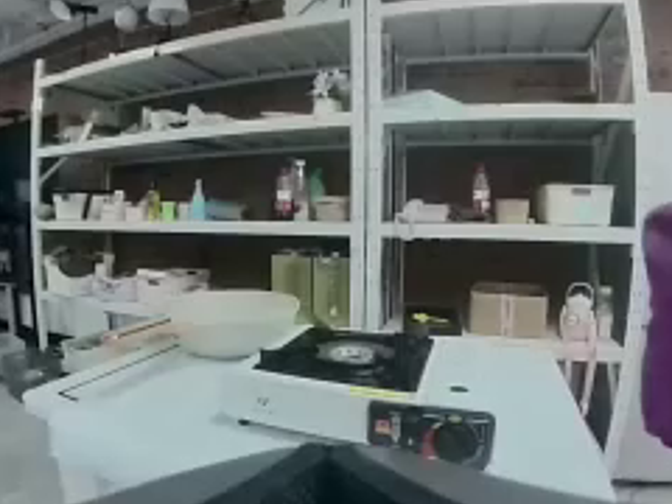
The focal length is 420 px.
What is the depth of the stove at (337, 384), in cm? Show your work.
Actual size ≈ 23.8 cm
Opposite edges: (227, 376), (416, 390)
Size in pixels = √((416 − 227)² + (390 − 376)²) = 190 px
Depth = focal length × actual size / size in pixels = 420 × 23.8 / 190 = 52.6 cm
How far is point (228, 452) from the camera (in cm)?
47.8
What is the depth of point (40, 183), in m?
2.29
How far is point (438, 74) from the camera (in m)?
2.06
